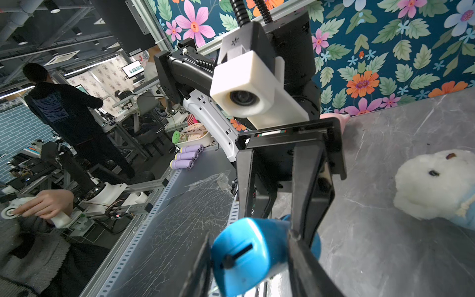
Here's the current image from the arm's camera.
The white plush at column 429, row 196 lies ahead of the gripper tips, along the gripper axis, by 0.15 metres.
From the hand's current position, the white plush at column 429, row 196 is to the right.
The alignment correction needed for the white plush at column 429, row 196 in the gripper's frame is 0.31 metres right and 0.11 metres down.
